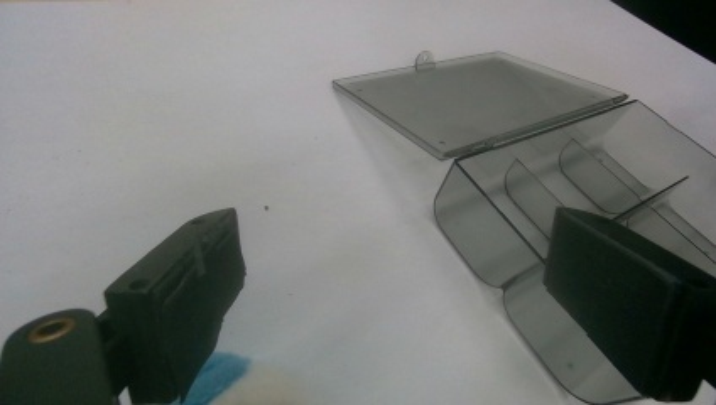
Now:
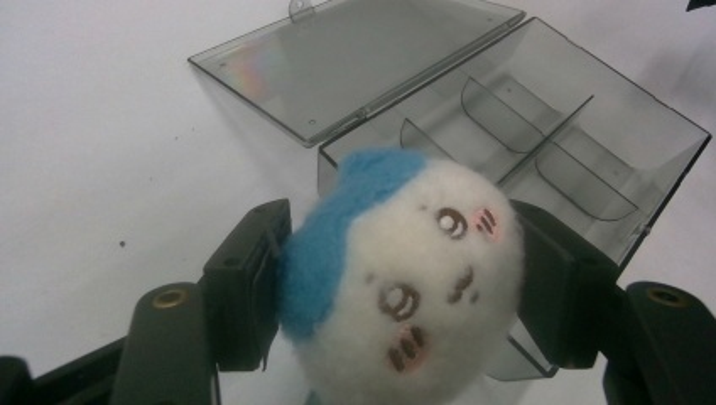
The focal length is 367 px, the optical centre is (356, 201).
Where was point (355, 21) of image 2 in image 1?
[467, 79]
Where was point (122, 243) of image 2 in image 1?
[266, 207]
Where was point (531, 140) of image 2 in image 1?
[625, 203]
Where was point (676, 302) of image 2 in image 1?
on the gripper
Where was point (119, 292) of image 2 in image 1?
[259, 244]
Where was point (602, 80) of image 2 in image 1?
[700, 163]
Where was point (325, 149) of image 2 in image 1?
[459, 162]
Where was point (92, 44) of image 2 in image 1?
[260, 57]
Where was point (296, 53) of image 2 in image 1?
[417, 94]
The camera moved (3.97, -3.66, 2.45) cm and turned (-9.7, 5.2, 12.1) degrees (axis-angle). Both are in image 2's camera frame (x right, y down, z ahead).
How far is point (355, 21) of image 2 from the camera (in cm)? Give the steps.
In image 1: (467, 79)
Lens distortion: small
With the camera's turn undone = (467, 79) rotated by (9.7, -5.2, -12.1) degrees = (403, -10)
Parallax in x = 403 - 355 = 48 px
Pixels from centre = 403 - 356 = 47 px
Depth = (focal length * move right - pixels from centre * move ahead) / parallax = (367 * 3.97 - 47 * 2.45) / 48 = (1456.99 - 115.15) / 48 = 1341.84 / 48 = 28.0 cm
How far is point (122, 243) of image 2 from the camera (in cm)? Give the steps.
In image 1: (266, 207)
Lens distortion: small
With the camera's turn undone = (266, 207) rotated by (9.7, -5.2, -12.1) degrees = (226, 167)
Parallax in x = 226 - 122 = 104 px
Pixels from centre = 226 - 356 = -130 px
Depth = (focal length * move right - pixels from centre * move ahead) / parallax = (367 * 3.97 - (-130) * 2.45) / 104 = (1456.99 - (-318.5)) / 104 = 1775.49 / 104 = 17.1 cm
